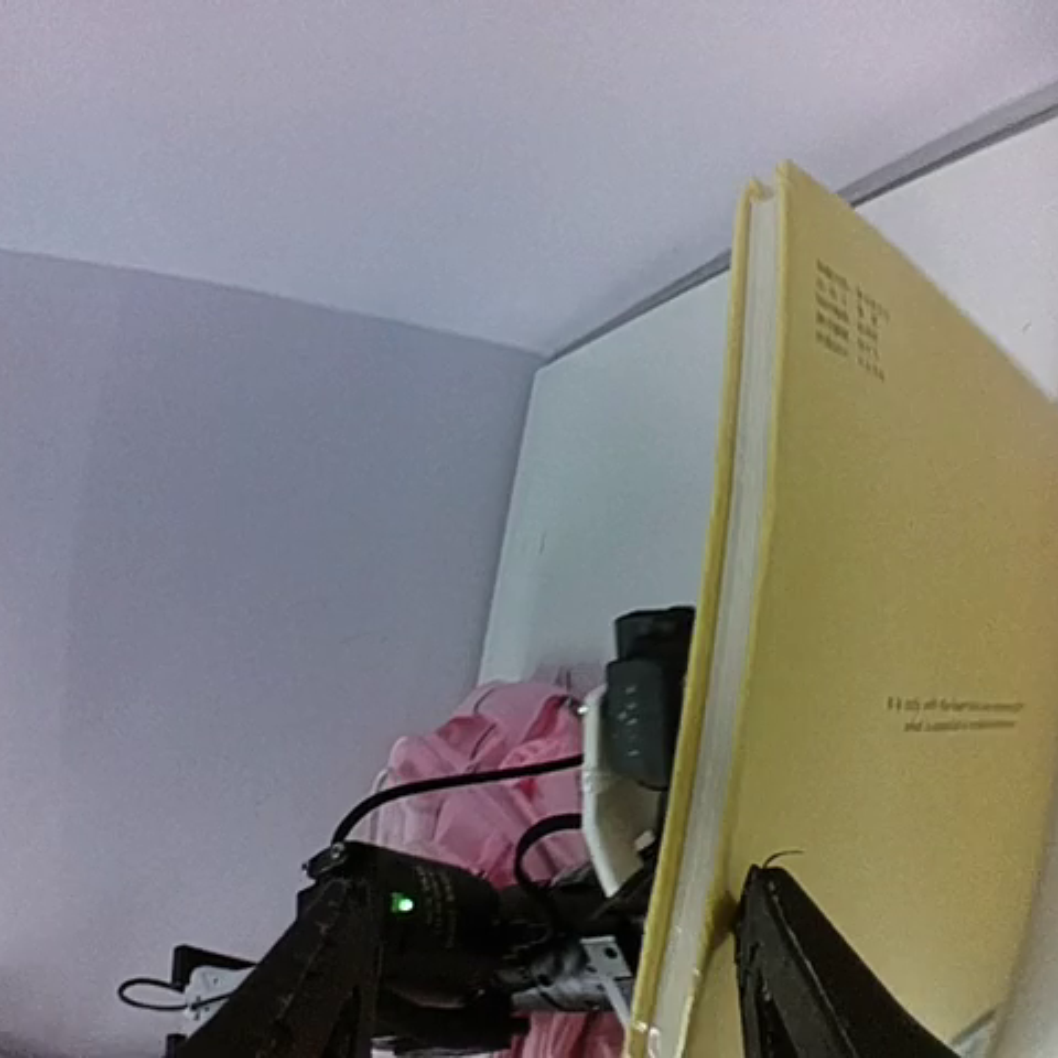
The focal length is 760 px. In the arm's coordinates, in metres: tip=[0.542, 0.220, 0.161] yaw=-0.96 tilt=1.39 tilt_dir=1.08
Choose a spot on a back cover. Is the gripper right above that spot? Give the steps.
Back cover: at (907, 662)
Spot straight below the gripper: (696, 915)
Gap right in the picture: about 0.012 m
Gap up in the picture: about 0.042 m
Picture right, in the arm's axes = (cos(yaw), sin(yaw)) = (cos(-0.96), sin(-0.96)) = (0.574, -0.819)
Picture up, in the arm's axes = (-sin(yaw), cos(yaw)) = (0.819, 0.574)
Move = gap right * picture right + gap up * picture up = 0.012 * (0.574, -0.819) + 0.042 * (0.819, 0.574) = (0.041, 0.014) m
New position = tip + move = (0.542, 0.220) + (0.041, 0.014) = (0.583, 0.234) m
Length of the move = sqrt(0.041^2 + 0.014^2) = 0.043 m
Lined up (within 0.02 m)? 0.043 >= 0.02, so no
